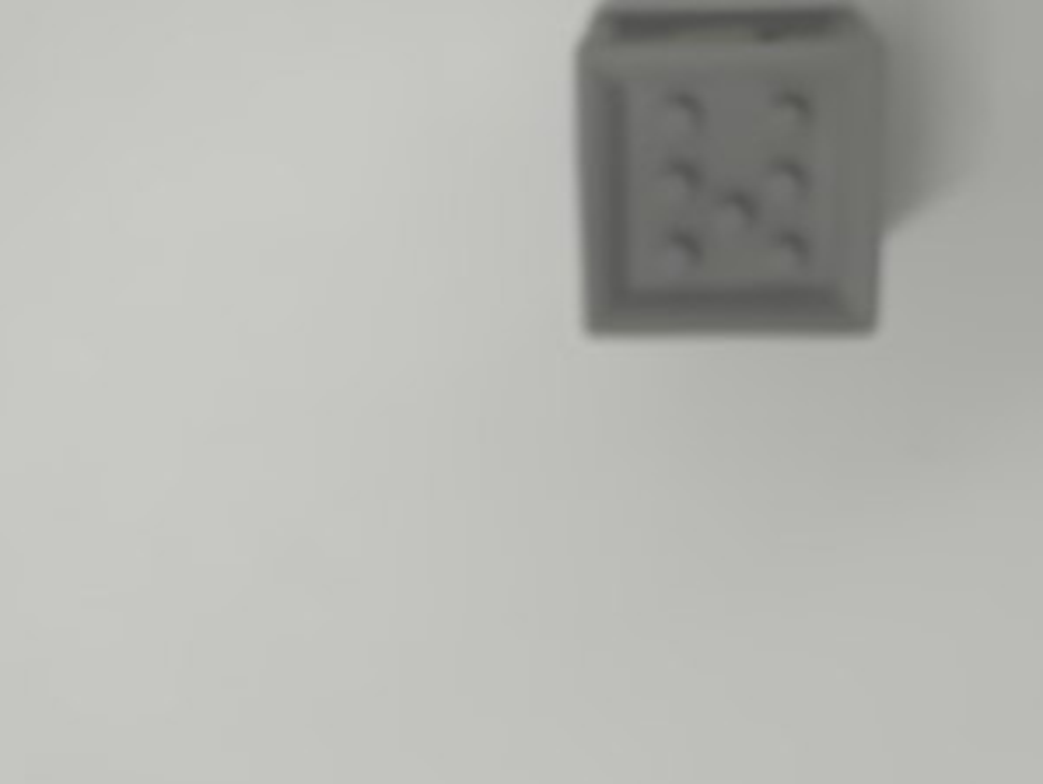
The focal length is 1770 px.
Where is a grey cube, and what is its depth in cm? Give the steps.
Pixel: (733, 124)
Edge pixels: (582, 171), (883, 171)
Apparent size = 883 − 582 = 301 px
Physical size ≈ 5.4 cm
Depth = focal length × physical size / apparent size = 1770 × 5.4 / 301 = 31.8 cm
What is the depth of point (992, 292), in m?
0.38
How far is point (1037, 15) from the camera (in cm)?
36.0
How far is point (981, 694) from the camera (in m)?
0.41
